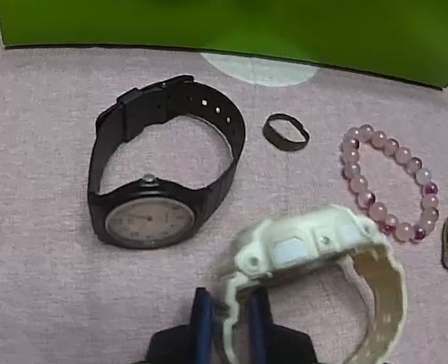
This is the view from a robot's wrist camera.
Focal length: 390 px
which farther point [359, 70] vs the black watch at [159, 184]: Point [359, 70].
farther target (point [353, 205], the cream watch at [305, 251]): Point [353, 205].
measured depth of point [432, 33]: 19.2 centimeters.
